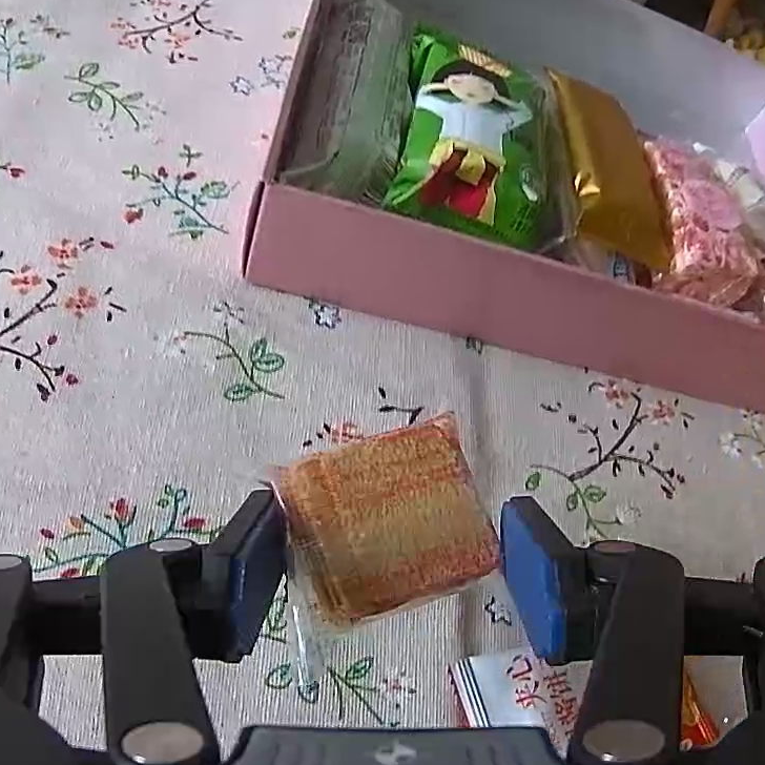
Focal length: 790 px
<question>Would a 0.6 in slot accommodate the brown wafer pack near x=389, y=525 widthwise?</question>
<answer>No</answer>
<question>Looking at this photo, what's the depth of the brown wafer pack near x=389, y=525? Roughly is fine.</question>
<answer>14 cm</answer>
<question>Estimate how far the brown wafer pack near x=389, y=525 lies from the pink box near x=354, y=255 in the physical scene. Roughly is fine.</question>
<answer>11 cm</answer>
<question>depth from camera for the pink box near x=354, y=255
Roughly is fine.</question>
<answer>23 cm</answer>
